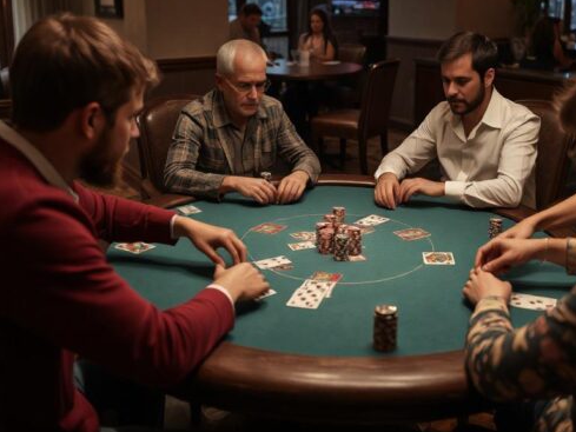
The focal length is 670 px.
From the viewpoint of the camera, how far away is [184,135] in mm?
2486

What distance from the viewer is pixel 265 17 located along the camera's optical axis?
9.87 m

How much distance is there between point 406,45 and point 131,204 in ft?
20.6

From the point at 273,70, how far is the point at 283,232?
13.4 ft

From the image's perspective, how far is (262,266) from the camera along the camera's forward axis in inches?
65.5

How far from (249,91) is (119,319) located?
1.54m

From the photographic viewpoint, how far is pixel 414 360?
118cm

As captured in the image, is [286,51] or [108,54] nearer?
[108,54]

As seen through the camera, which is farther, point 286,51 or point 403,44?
point 286,51

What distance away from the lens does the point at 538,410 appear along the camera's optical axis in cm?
139

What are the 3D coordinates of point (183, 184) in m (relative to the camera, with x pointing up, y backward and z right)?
(0.11, -2.30, -0.35)

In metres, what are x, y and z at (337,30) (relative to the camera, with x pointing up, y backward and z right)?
(2.64, -9.31, 0.70)

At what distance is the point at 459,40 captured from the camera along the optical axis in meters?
2.34

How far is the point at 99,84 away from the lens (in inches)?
43.9

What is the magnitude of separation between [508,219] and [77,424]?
137cm

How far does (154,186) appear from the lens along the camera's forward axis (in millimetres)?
2709

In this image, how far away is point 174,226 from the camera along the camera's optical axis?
5.74ft

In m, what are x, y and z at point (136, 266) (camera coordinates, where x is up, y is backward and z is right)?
(-0.12, -1.69, -0.37)

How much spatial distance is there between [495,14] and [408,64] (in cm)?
110

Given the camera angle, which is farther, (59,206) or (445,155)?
(445,155)

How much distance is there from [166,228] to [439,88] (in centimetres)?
499

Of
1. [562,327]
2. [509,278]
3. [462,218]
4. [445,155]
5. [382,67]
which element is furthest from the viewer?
[382,67]

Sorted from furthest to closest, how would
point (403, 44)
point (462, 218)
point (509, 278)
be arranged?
point (403, 44) > point (462, 218) > point (509, 278)
